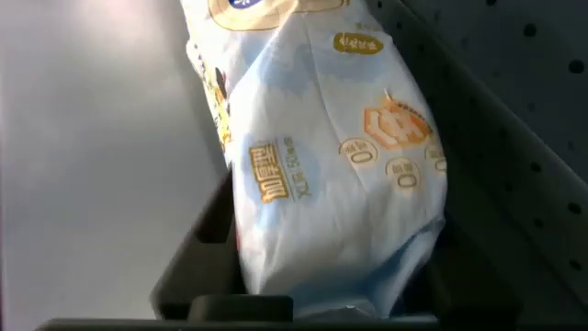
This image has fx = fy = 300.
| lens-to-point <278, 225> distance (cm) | 7.3 |
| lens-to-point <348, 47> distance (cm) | 9.7 |
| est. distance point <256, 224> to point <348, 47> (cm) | 6.3 |
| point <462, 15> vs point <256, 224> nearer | point <256, 224> |
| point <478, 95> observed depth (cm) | 17.3 |
